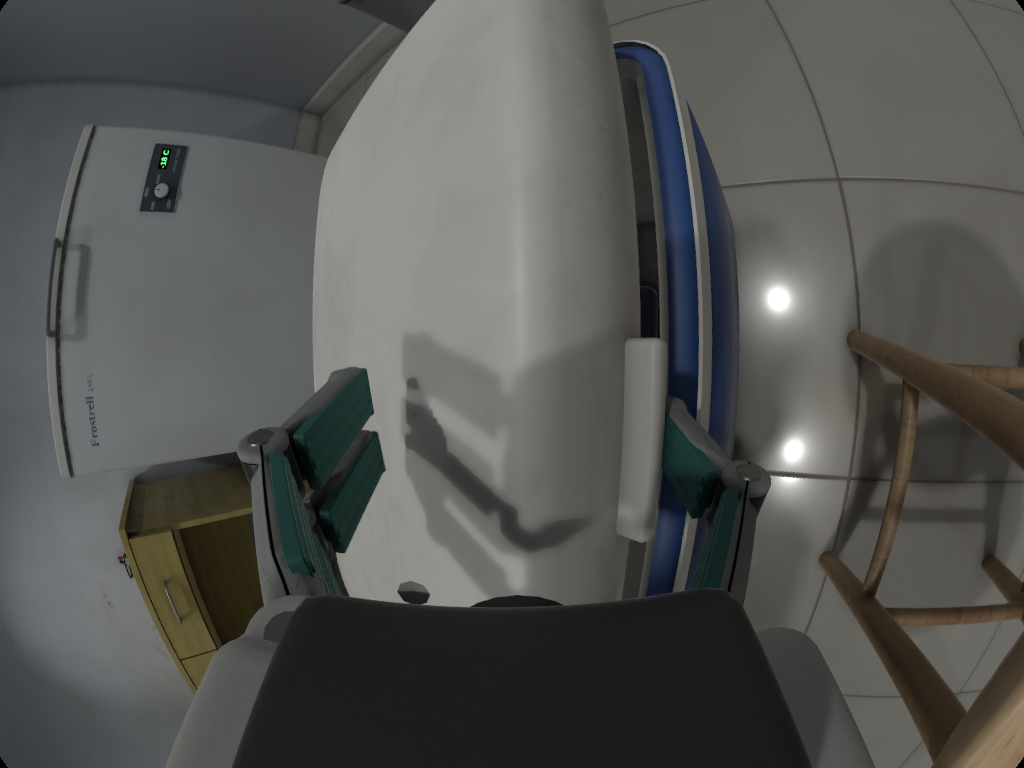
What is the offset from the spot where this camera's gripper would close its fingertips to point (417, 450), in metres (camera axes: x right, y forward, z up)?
(-0.039, 0.022, -0.011)

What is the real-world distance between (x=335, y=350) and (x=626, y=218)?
22.4cm

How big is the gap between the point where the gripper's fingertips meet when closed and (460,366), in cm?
2.9

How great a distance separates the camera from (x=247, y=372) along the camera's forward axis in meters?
0.720

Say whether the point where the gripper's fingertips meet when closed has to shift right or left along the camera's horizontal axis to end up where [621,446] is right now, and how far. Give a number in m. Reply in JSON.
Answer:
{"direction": "right", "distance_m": 0.037}

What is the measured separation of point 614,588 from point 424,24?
0.293 meters

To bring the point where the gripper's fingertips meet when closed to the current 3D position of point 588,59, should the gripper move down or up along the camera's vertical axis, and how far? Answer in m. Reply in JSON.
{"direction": "up", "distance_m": 0.137}

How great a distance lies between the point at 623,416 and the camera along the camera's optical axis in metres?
0.122

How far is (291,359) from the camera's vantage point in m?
0.807

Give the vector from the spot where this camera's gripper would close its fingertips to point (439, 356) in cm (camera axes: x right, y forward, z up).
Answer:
(-2.5, 0.1, 2.6)

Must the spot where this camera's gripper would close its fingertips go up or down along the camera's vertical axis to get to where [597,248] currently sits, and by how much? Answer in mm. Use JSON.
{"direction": "up", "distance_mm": 58}

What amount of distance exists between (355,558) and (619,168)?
1.074 ft

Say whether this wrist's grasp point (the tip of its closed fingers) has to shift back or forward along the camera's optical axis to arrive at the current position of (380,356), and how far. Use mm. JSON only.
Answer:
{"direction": "forward", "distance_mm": 50}

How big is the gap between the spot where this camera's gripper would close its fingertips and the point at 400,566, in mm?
121

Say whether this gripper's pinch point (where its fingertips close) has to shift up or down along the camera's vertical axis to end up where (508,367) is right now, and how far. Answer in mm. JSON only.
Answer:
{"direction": "up", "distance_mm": 21}

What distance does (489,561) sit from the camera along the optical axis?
0.118 meters

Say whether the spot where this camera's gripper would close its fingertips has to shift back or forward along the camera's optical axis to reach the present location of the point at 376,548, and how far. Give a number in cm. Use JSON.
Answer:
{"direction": "forward", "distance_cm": 9.2}

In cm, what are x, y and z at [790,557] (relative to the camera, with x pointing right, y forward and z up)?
(40.3, 41.0, -25.1)

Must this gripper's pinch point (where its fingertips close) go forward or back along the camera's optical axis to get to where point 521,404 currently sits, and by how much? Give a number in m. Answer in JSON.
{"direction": "back", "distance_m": 0.028}

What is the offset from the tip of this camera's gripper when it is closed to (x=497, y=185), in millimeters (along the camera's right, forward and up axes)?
(-4, -30, 75)
